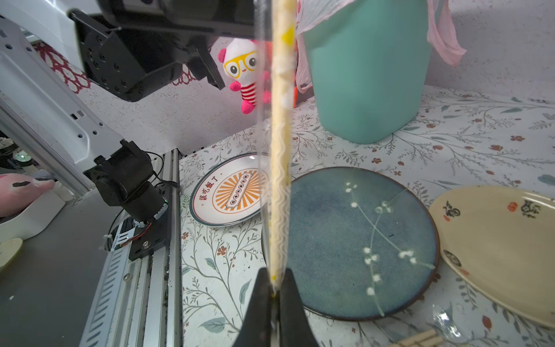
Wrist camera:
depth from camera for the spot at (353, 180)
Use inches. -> Looks like 12.6 inches.
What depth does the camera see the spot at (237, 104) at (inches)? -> 27.6 inches from the camera.
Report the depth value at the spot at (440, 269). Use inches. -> Maybe 8.4 inches.
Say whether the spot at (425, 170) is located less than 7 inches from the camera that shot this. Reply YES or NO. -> NO.
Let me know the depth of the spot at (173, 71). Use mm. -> Looks like 216 millimeters.
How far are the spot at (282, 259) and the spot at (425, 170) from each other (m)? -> Roughly 0.347 meters in a straight line.
